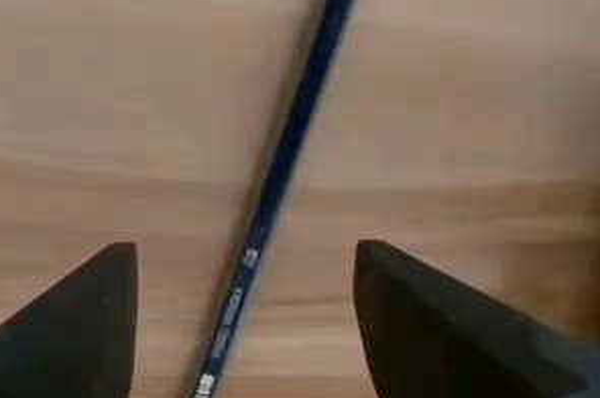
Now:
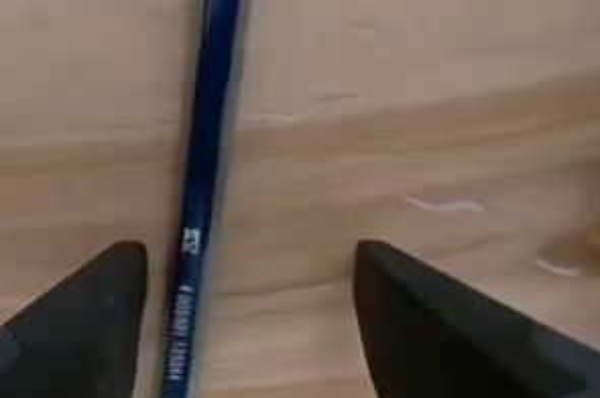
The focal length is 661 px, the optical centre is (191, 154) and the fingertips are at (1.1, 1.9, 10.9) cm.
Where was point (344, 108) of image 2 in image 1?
[357, 183]
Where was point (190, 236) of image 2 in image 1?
[250, 254]
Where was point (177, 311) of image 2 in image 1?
[229, 307]
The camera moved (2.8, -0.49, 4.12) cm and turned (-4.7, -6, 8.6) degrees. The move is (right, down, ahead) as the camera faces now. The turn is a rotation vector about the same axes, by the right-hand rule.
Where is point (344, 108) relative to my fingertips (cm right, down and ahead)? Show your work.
Same point in image 1: (357, 183)
Lens distortion: small
With the camera's turn undone = (357, 183) rotated by (4.7, 6, -8.6) degrees = (431, 98)
Disparity in x = 431 - 344 = 87 px
Pixels from centre = 431 - 191 = 240 px
Depth = (focal length * move right - pixels from centre * move ahead) / disparity = (661 * 2.8 - 240 * 4.12) / 87 = (1850.8 - 988.8) / 87 = 862 / 87 = 9.9 cm
Right of the camera = (x - centre x) * depth / focal length = (344 - 191) * 9.9 / 661 = 2.3 cm
Down from the camera = (y - centre y) * depth / focal length = (108 - 154) * 9.9 / 661 = -0.7 cm
Offset = (right, down, depth) - fingertips = (2.3, -0.7, 9.9) - (1.1, 1.9, 10.9) = (1.2, -2.6, -1.0) cm
Between the fingers? no
